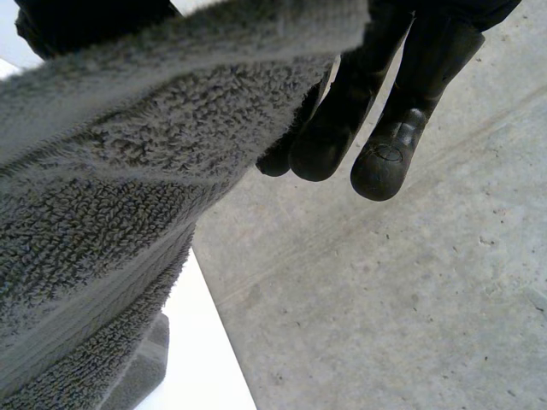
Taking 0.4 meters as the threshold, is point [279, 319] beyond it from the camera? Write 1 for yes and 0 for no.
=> 1
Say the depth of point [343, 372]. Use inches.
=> 25.9 inches
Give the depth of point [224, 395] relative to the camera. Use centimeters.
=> 66.0 centimeters
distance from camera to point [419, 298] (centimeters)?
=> 63.8 centimeters
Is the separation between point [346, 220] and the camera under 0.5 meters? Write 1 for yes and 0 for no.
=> 0
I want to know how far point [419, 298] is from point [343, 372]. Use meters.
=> 0.208 meters
